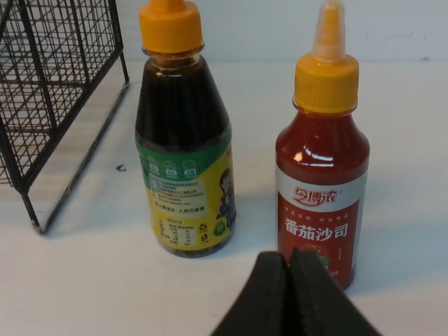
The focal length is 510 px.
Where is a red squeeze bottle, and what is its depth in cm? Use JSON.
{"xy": [322, 168], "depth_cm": 25.5}
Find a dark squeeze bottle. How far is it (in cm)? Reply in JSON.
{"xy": [183, 157], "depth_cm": 28.9}
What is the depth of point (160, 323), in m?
0.300
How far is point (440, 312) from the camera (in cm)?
30.6
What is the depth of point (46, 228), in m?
0.367
